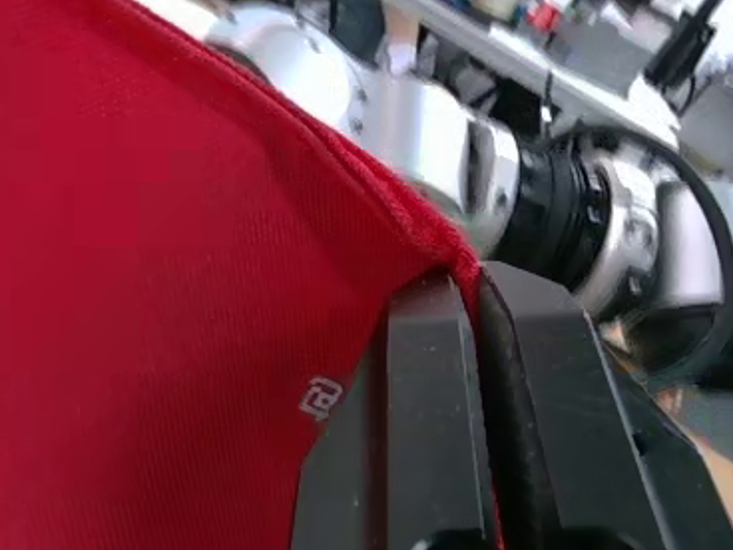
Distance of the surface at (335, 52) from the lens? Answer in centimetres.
27.7
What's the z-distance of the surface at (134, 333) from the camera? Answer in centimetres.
11.5
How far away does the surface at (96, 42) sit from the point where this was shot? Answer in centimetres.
11.2
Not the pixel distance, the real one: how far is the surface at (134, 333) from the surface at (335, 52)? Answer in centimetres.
18.6
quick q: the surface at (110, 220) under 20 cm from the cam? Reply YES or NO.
YES
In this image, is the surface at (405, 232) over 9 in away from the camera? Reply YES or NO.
NO
